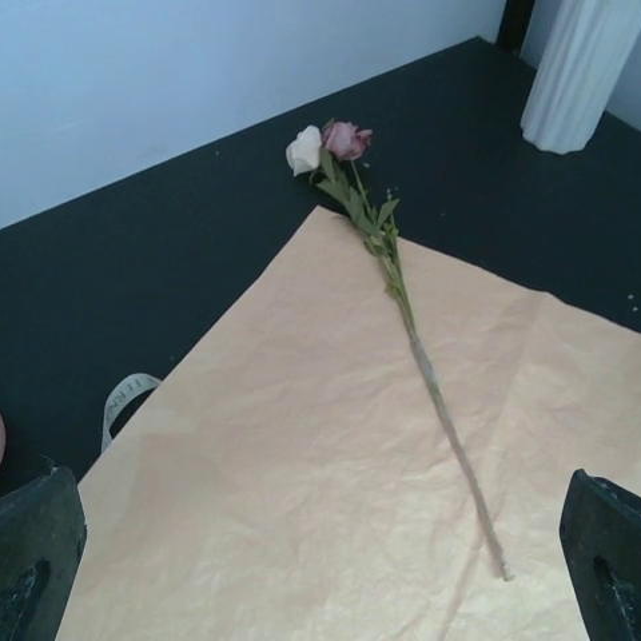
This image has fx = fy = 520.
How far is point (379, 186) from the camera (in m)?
0.578
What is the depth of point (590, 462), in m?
0.390
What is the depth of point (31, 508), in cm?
7.9
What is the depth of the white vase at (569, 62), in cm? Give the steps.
Physical size ~ 7.7 cm
Endpoints: (545, 52), (614, 82)
Size in the image = sqrt((614 - 545)**2 + (82 - 52)**2) = 75 px
Depth = focal length * physical size / size in the image = 520 * 7.7 / 75 = 53.4 cm
